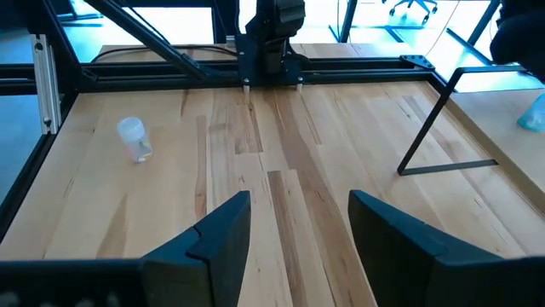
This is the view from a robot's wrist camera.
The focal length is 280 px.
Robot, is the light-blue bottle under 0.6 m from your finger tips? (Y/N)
Y.
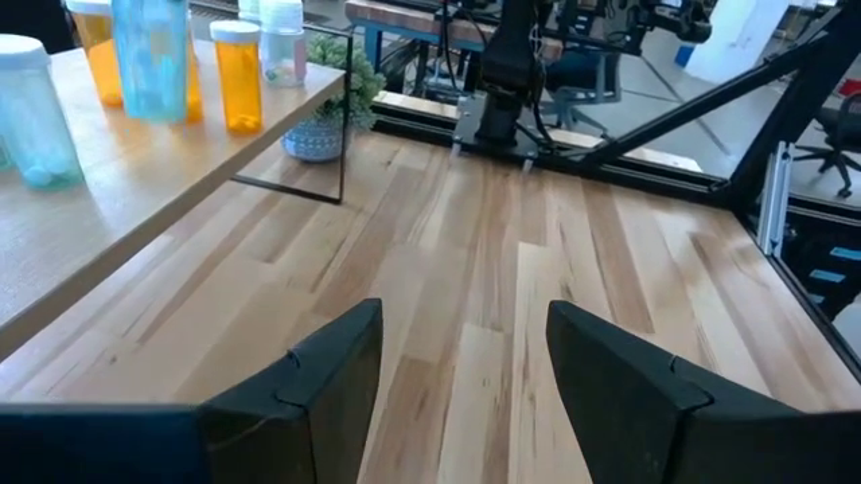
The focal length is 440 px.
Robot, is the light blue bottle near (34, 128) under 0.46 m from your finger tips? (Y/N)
Y.
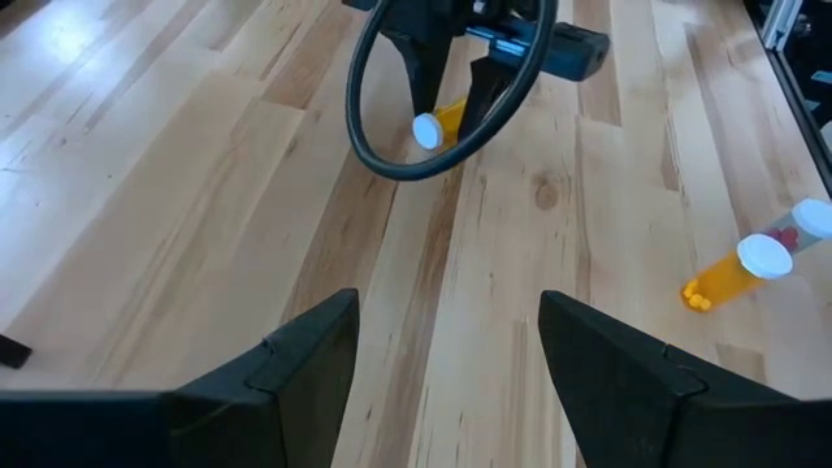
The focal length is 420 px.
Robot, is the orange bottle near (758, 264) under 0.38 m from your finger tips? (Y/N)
Y.
